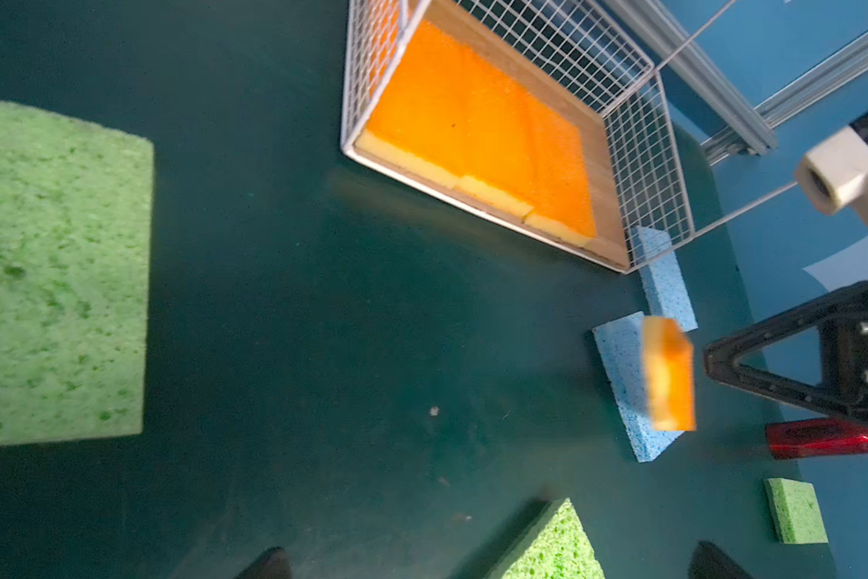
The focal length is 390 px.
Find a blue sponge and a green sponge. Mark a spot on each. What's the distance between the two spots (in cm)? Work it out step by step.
Blue sponge: at (617, 335), depth ≈ 35.7 cm
Green sponge: at (42, 181), depth ≈ 14.3 cm
Gap across the image ≈ 28.2 cm
Depth gap = 35.7 - 14.3 = 21.4 cm
Total distance = √(gap across the image² + depth gap²) = √(28.2² + 21.4²) = 35.4 cm
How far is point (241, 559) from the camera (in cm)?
16.5
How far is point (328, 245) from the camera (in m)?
0.224
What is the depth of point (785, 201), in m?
0.640
